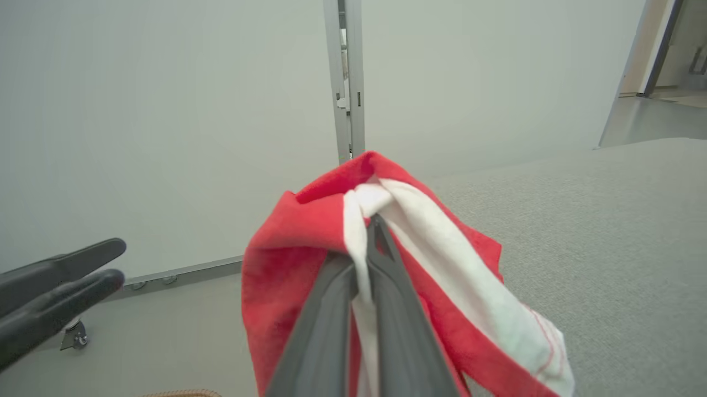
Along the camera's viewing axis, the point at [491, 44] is 72 cm out.
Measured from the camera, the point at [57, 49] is 49 cm away.
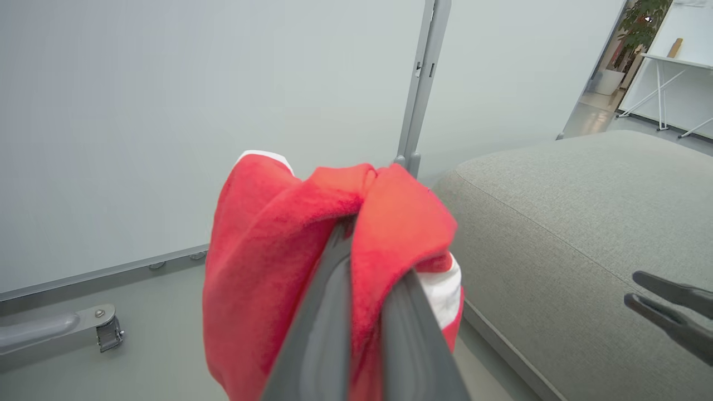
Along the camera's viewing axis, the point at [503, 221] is 47 cm out.
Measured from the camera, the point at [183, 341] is 52 cm away.
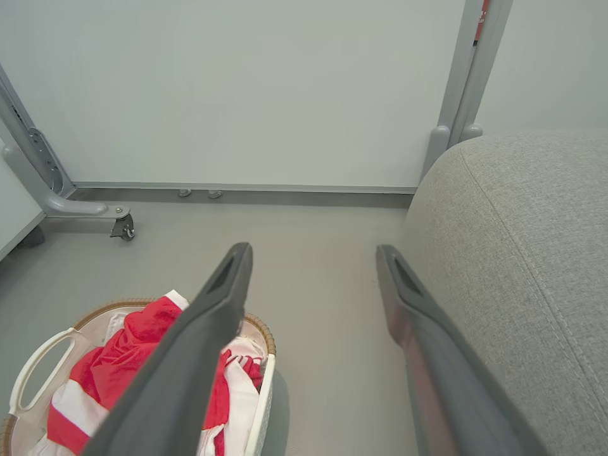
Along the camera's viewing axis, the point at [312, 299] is 62 cm out.
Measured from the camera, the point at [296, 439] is 45 cm away.
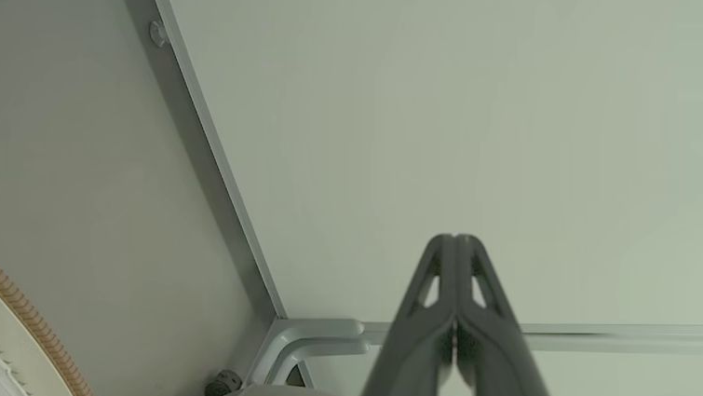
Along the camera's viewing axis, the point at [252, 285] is 100 cm out.
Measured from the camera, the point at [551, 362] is 87 cm away.
